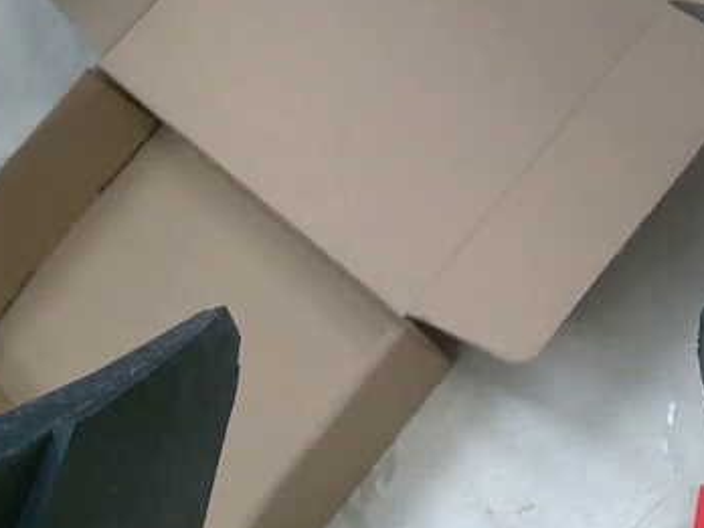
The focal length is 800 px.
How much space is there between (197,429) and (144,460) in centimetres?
1.9

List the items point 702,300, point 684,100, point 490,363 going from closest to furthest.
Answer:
point 684,100
point 702,300
point 490,363

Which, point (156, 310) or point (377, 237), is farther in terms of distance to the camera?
point (156, 310)

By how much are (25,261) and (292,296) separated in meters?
0.178

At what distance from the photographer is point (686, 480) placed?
0.305 meters

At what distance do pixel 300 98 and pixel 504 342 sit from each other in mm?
169

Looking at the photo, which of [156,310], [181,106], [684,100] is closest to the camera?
[684,100]

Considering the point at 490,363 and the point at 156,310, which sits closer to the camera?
the point at 490,363

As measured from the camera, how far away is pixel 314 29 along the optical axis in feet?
1.337

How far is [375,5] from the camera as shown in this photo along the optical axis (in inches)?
15.65

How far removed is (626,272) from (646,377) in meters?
0.050

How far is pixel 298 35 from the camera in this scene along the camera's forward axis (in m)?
0.410

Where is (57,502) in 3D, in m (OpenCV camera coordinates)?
(-0.031, 0.026, 0.092)

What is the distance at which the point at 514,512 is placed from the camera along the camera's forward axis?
0.335 metres

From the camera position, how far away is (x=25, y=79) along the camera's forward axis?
630mm

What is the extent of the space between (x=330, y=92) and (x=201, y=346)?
273 mm

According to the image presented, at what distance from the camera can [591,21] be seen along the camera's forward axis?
34.2 cm

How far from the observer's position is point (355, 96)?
383mm

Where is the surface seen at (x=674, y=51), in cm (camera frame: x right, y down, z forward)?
(13.6, -9.0, 31.7)

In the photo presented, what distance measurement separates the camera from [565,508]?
0.325m

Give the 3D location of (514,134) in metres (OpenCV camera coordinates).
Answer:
(0.071, -0.056, 0.338)

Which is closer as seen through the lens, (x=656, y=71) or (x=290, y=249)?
(x=656, y=71)

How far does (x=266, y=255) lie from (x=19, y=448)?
36.3 centimetres
